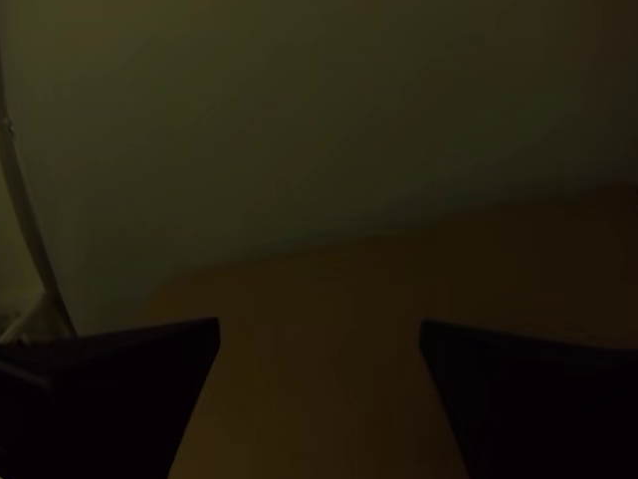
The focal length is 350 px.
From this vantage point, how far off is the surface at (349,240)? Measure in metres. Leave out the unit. 0.603
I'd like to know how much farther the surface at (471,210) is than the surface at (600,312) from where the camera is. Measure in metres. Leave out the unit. 0.316
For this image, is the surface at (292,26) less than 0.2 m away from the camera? nope
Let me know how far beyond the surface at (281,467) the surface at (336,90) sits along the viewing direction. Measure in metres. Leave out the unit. 0.276
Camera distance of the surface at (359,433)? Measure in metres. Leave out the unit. 0.237
